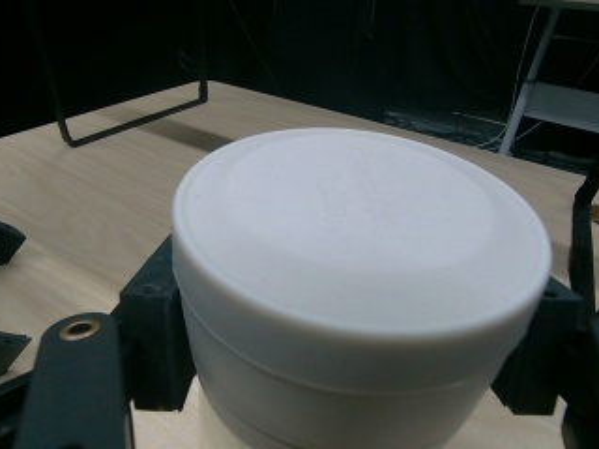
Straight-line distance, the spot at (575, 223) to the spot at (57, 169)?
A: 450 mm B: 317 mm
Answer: A
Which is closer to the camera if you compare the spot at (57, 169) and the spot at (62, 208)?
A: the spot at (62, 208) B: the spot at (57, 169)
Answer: A
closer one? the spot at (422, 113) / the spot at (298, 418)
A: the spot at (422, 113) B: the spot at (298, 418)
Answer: B
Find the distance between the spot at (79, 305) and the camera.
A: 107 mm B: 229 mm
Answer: B
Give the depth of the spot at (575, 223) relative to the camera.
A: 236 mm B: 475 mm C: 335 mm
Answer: C
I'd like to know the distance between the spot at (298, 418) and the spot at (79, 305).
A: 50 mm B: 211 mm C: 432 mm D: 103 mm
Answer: B
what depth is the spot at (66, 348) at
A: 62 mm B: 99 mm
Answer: A
